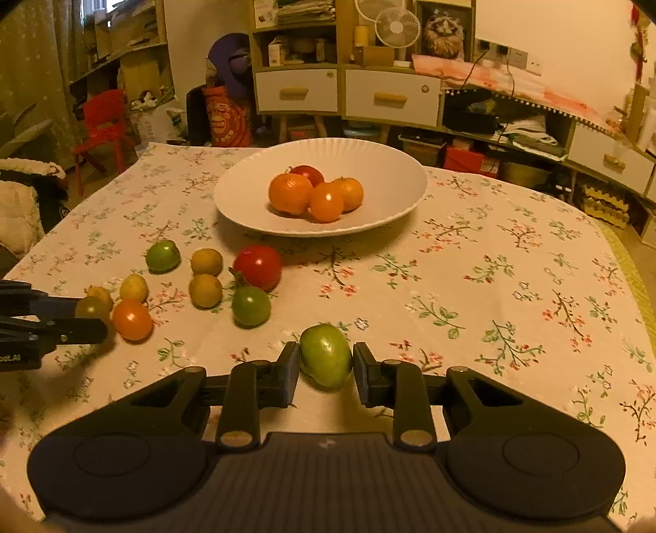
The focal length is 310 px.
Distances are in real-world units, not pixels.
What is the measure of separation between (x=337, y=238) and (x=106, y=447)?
248mm

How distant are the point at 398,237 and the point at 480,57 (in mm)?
1255

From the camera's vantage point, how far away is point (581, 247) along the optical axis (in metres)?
0.25

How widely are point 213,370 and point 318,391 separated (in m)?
0.07

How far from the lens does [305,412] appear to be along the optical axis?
0.16 meters

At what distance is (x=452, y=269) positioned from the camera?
0.24 meters

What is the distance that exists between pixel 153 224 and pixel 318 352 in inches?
11.25

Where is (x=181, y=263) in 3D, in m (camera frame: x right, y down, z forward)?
(-0.136, -0.015, 0.267)

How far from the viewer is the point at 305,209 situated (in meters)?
0.28

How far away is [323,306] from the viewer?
219mm

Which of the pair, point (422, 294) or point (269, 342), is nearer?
point (269, 342)

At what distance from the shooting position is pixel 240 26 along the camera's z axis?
1137mm

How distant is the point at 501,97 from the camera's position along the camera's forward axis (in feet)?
2.73

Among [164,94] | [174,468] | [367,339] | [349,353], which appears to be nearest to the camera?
[174,468]

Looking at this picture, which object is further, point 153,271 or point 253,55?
point 253,55

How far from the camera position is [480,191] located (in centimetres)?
33.1

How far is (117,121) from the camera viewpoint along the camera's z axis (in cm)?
125.8

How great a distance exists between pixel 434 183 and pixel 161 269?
1.067ft

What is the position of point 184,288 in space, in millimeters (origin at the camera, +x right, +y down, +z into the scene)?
(-121, 8, 242)

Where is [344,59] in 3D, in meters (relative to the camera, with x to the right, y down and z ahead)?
(0.074, -0.861, 0.968)

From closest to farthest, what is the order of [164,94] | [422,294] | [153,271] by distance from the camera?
[422,294] < [153,271] < [164,94]

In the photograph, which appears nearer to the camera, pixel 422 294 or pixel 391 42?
pixel 422 294

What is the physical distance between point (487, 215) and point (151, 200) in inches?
16.65
